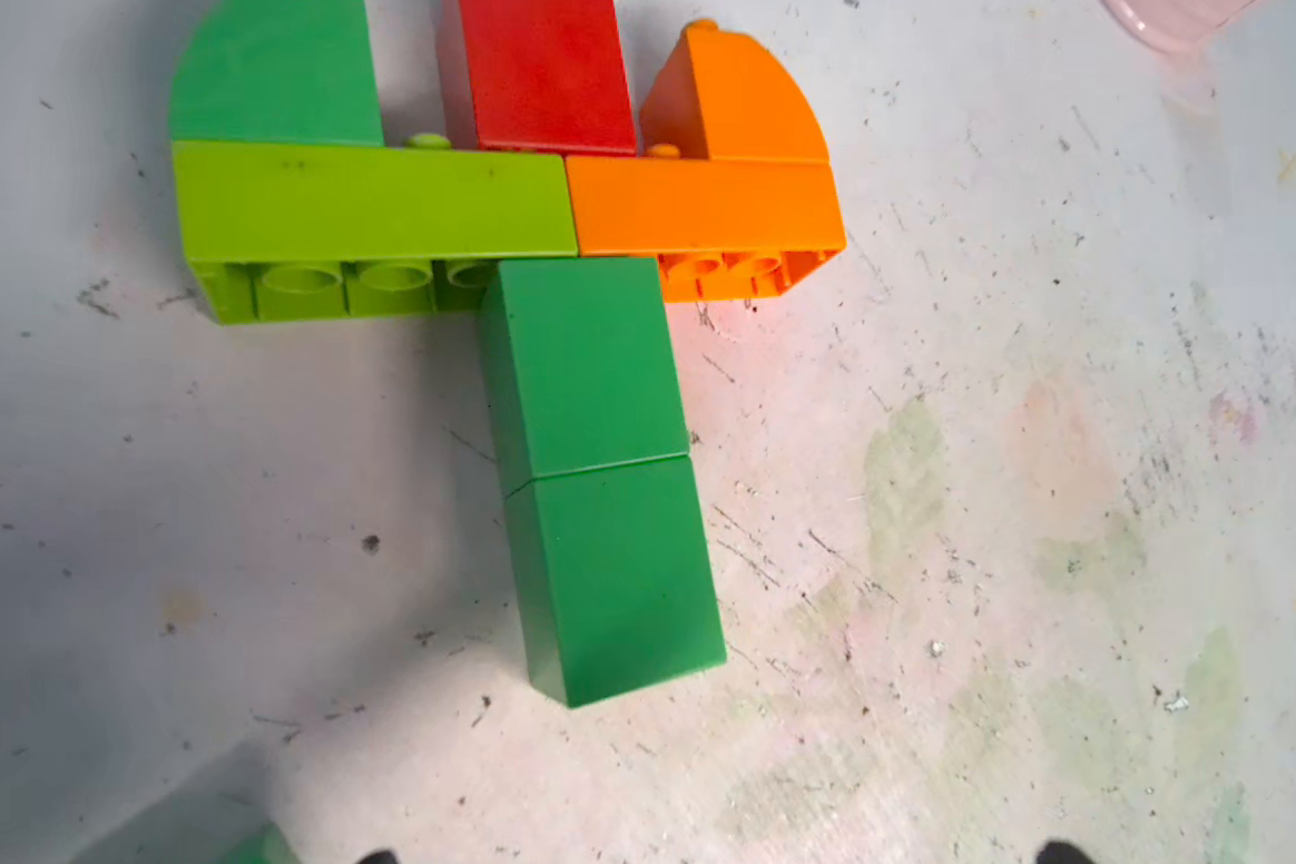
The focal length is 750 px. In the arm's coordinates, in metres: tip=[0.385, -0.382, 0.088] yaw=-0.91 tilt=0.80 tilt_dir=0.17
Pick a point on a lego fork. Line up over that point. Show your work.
Lego fork: pixel (530, 236)
Spot straight below the gripper: (569, 759)
Error right in the picture ~ -0.021 m
Error up in the picture ~ 0.092 m
Picture right, in the arm's axes = (cos(yaw), sin(yaw)) = (cos(-0.91), sin(-0.91)) = (0.614, -0.790)
Picture up, in the arm's axes = (-sin(yaw), cos(yaw)) = (0.790, 0.614)
Move = error right * picture right + error up * picture up = -0.021 * (0.614, -0.790) + 0.092 * (0.790, 0.614) = (0.060, 0.073) m
New position = tip + move = (0.385, -0.382) + (0.060, 0.073) = (0.445, -0.309) m
Length of the move = sqrt(0.060**2 + 0.073**2) = 0.094 m
Lined up before moving (within 0.02 m)? 0.094 >= 0.02, so no
